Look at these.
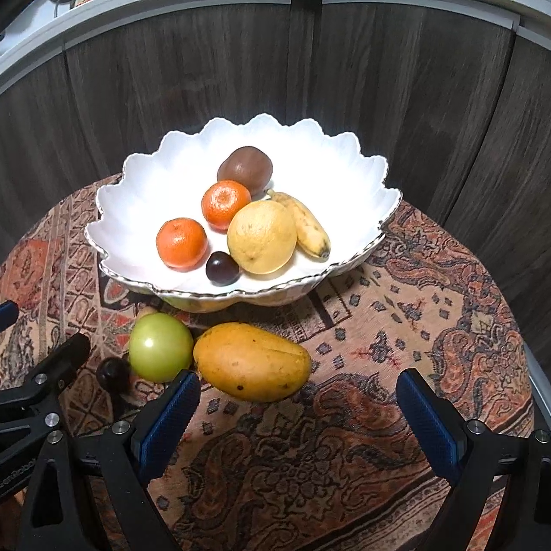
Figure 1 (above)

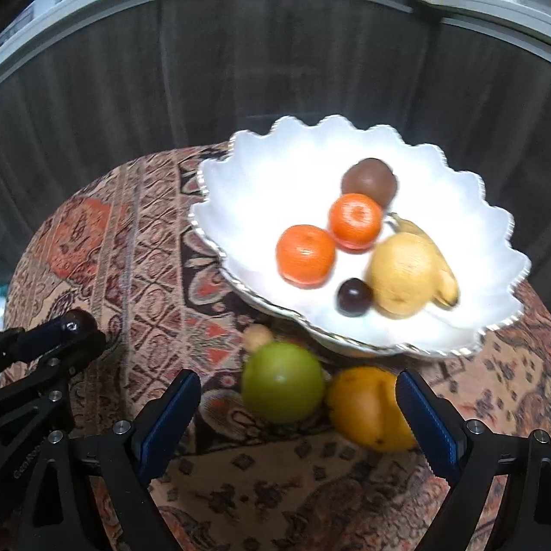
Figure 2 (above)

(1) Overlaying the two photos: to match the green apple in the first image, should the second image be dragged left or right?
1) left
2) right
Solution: 1
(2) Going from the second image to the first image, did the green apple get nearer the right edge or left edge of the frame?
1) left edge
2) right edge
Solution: 1
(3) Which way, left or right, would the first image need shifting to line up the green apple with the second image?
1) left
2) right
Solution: 2
